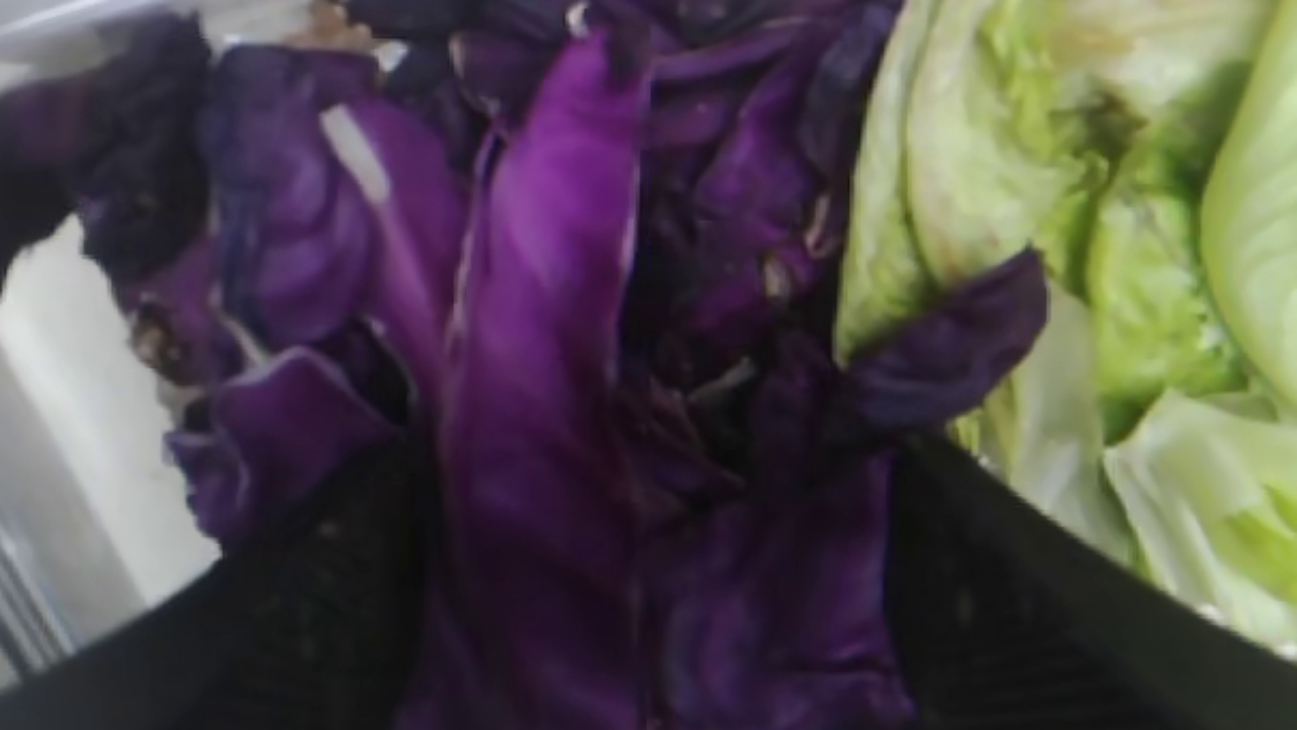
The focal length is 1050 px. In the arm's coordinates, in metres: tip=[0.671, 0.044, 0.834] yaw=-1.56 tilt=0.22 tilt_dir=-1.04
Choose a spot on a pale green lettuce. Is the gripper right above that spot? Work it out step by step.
Pale green lettuce: pixel (1077, 172)
Where the gripper would land: (652, 502)
Error right in the image: about 0.058 m
Error up in the image: about 0.035 m
Image right, in the arm's axes = (cos(yaw), sin(yaw)) = (cos(-1.56), sin(-1.56)) = (0.011, -1.000)
Image up, in the arm's axes = (-sin(yaw), cos(yaw)) = (1.000, 0.011)
Move = error right * image right + error up * image up = 0.058 * (0.011, -1.000) + 0.035 * (1.000, 0.011) = (0.036, -0.058) m
Target = tip + move = (0.671, 0.044) + (0.036, -0.058) = (0.707, -0.014) m
Length of the move = sqrt(0.036^2 + (-0.058)^2) = 0.068 m
Lined up (within 0.02 m)? 0.068 >= 0.02, so no
